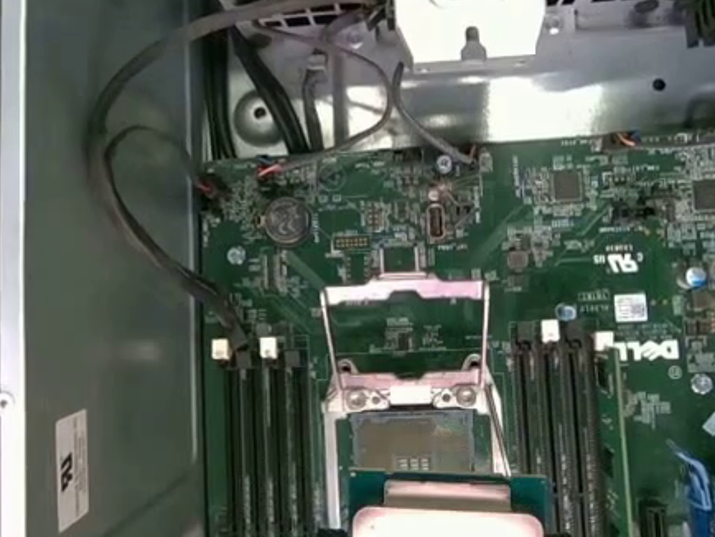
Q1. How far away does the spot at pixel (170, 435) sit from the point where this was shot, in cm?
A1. It's 25.8 cm away.

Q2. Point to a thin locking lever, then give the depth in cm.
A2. (495, 402), 27.7 cm

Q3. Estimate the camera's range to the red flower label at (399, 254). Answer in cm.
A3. I can't see the red flower label here.

